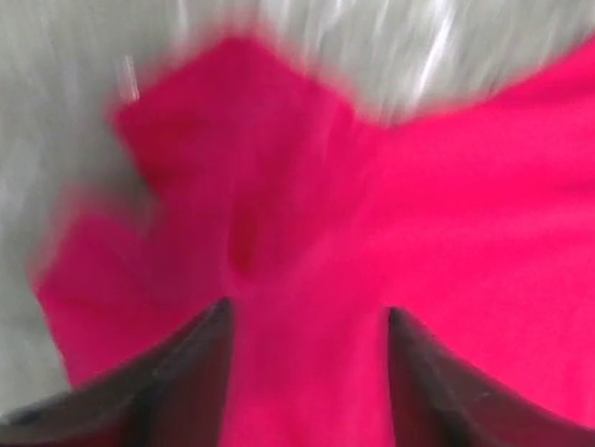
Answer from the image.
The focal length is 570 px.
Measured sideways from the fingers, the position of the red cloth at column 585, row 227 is 15.7 centimeters to the right.
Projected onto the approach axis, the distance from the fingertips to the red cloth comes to 14.7 centimeters.
